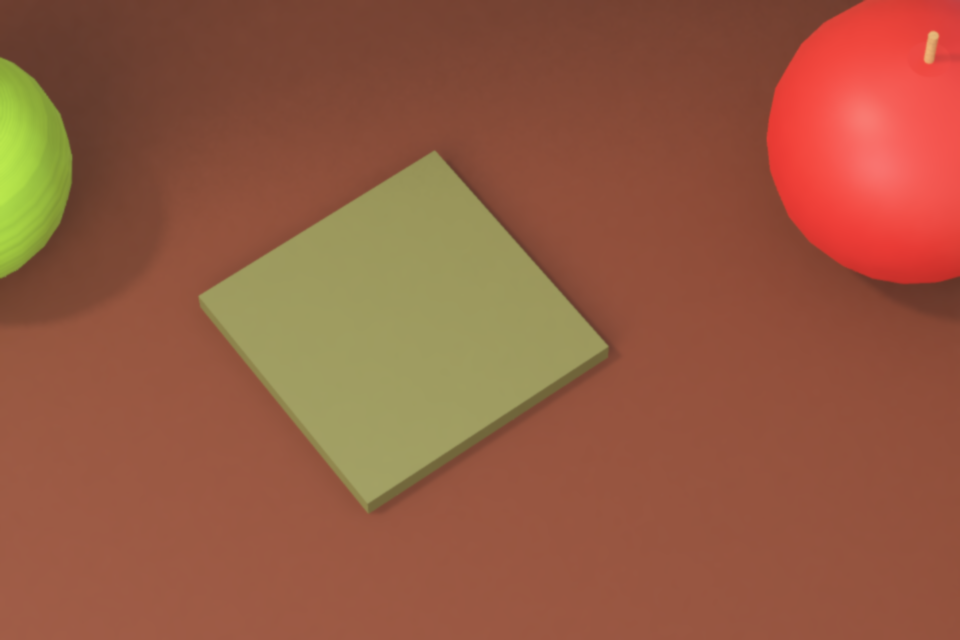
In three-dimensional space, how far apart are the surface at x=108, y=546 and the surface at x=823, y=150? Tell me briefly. They're about 0.208 meters apart.
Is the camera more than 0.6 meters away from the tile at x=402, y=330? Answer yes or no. yes
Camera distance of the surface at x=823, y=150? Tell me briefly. Maybe 0.794 meters.
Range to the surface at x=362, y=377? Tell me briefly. I'd say 0.820 meters.
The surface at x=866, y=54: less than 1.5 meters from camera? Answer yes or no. yes
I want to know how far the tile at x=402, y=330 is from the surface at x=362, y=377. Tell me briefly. Around 0.018 meters.
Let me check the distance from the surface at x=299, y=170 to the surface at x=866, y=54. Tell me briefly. I'd say 0.163 meters.
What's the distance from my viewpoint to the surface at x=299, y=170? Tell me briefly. Estimated at 0.861 meters.
